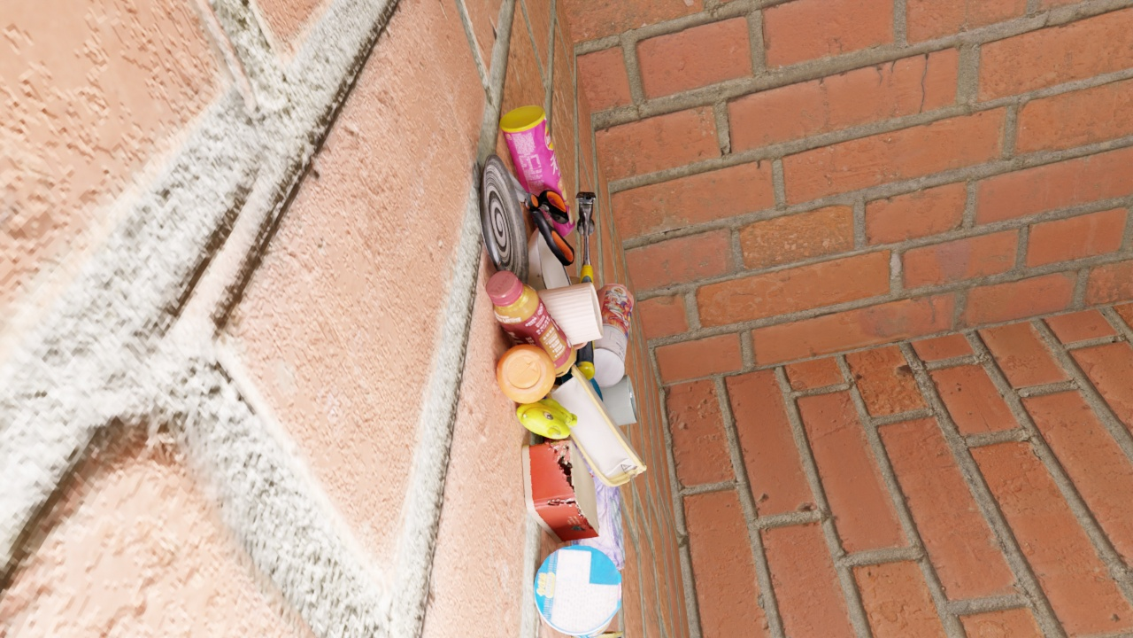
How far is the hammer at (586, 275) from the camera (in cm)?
124.1
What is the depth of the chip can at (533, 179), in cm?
129.1
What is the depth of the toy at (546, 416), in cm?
99.4
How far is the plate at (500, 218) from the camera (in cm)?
103.6
